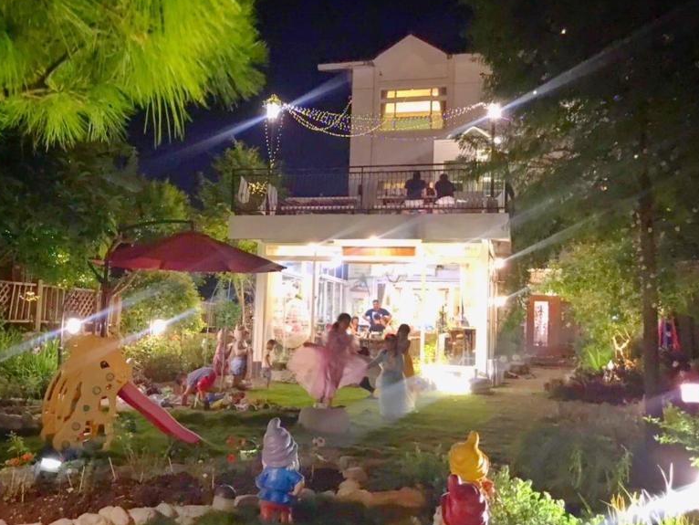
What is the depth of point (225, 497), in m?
5.082
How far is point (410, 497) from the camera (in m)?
5.281
